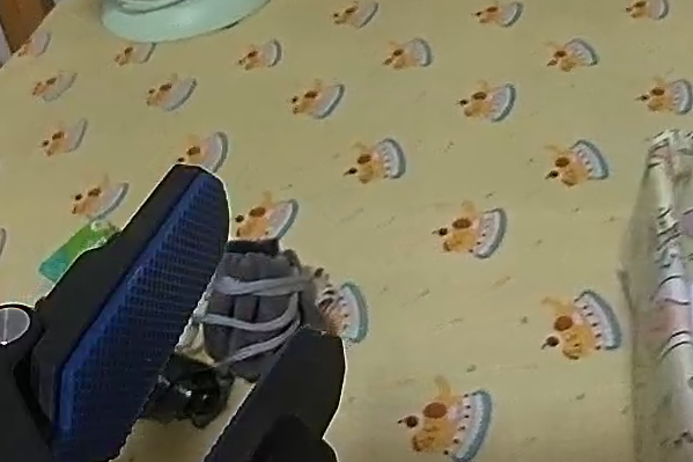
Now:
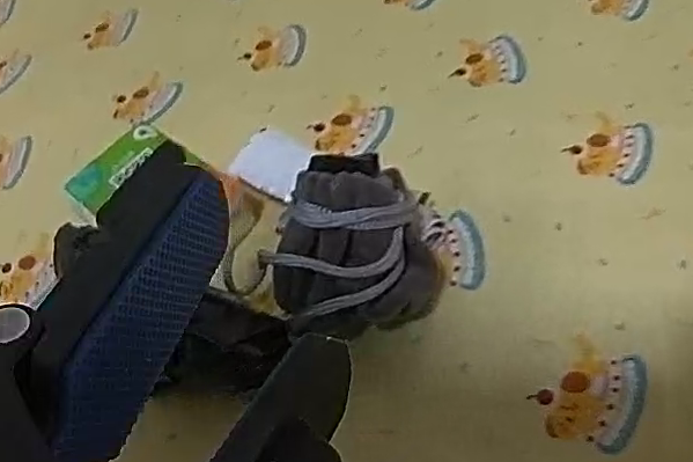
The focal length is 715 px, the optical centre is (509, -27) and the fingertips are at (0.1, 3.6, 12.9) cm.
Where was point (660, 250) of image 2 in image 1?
[506, 310]
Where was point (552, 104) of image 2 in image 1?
[425, 195]
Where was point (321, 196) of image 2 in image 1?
[234, 270]
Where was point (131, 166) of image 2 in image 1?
[90, 251]
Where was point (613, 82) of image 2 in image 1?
[478, 175]
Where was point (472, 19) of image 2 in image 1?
[364, 125]
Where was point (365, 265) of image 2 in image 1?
[268, 322]
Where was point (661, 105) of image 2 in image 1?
[516, 193]
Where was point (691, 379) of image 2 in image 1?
[527, 408]
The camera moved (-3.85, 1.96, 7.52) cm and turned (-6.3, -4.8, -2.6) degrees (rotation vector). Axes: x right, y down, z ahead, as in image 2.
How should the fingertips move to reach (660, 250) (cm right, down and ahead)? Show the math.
Same point in image 1: (506, 310)
Lens distortion: too large to triangulate
Depth by eye ≈ 25.5 cm
Right of the camera ≈ 5.8 cm
Down from the camera ≈ 10.6 cm
Offset = (right, down, depth) − fingertips = (5.8, 10.6, 25.5) − (0.1, 3.6, 12.9) = (5.7, 7.0, 12.6) cm
Between the fingers? no
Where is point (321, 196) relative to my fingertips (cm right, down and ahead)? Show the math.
Same point in image 1: (234, 270)
Lens distortion: too large to triangulate
Depth by eye ≈ 22.3 cm
Right of the camera ≈ -6.3 cm
Down from the camera ≈ 7.4 cm
Offset = (right, down, depth) − fingertips = (-6.3, 7.4, 22.3) − (0.1, 3.6, 12.9) = (-6.4, 3.8, 9.4) cm
Between the fingers? no
